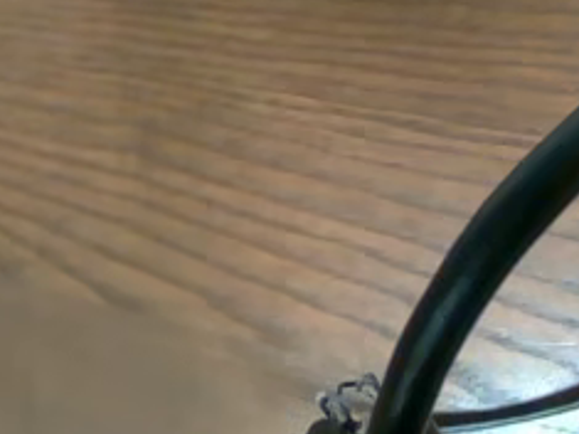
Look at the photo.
Q: quick q: pixel [237, 198] under 500 millimetres from the cam? Return a boolean.
A: true
Q: Pixel [109, 65] nearer to the lens than pixel [518, 331]? Return a boolean.
A: false
Q: Work out whether pixel [309, 163] or pixel [52, 403] is the more distant one.
A: pixel [52, 403]
